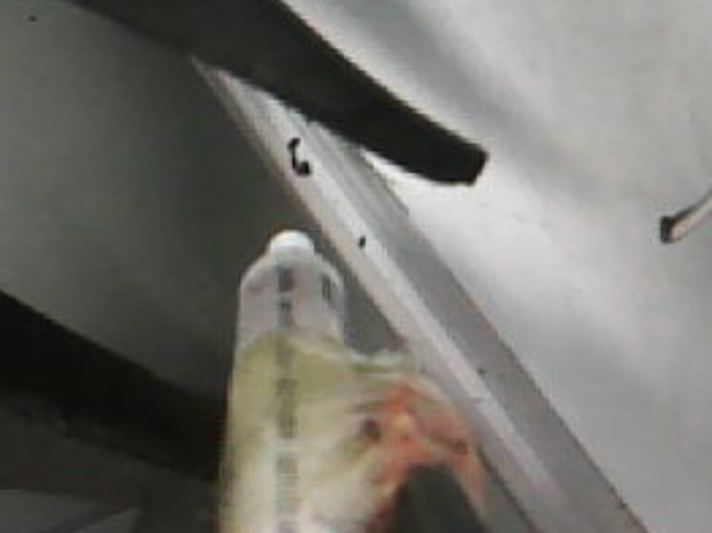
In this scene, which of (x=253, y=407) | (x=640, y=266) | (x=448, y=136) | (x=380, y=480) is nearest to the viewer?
(x=380, y=480)

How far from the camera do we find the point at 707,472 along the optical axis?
21.8cm

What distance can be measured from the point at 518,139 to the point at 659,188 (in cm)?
2.8

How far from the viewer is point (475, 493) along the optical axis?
4.98 inches

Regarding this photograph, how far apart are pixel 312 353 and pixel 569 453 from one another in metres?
0.10

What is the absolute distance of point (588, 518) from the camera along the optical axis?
237mm

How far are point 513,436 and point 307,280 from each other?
85 millimetres

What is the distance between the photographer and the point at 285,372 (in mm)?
140

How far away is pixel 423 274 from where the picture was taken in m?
0.25

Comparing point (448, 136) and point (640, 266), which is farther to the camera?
point (640, 266)

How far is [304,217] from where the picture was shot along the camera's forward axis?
0.27 metres

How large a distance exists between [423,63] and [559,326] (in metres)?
0.05

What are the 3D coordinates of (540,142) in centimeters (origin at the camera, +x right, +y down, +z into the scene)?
(3.1, -2.1, 22.3)

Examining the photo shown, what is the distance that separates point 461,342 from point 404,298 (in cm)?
1.4

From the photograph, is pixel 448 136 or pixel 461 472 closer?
pixel 461 472

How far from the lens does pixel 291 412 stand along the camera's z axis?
130 millimetres

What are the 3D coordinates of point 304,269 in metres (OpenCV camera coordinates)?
(-0.007, 0.000, 0.174)

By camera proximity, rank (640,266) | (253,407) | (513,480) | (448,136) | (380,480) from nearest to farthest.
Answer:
(380,480) → (253,407) → (448,136) → (640,266) → (513,480)

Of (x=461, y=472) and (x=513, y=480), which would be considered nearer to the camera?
(x=461, y=472)

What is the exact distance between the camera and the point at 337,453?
12.4cm

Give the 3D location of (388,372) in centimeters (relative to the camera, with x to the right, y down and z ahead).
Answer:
(0.3, 1.1, 14.2)

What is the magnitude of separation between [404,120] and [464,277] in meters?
0.09

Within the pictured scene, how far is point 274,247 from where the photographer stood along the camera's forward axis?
0.18m
